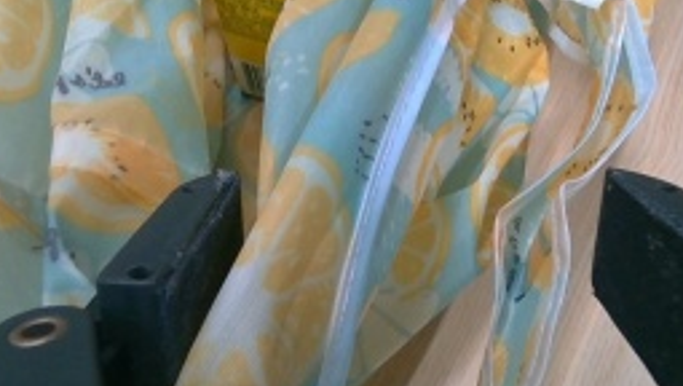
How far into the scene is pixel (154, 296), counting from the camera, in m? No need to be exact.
0.07 metres
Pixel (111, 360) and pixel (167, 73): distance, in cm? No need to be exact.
11 centimetres
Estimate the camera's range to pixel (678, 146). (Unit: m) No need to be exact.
0.21 metres
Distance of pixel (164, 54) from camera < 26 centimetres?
yes
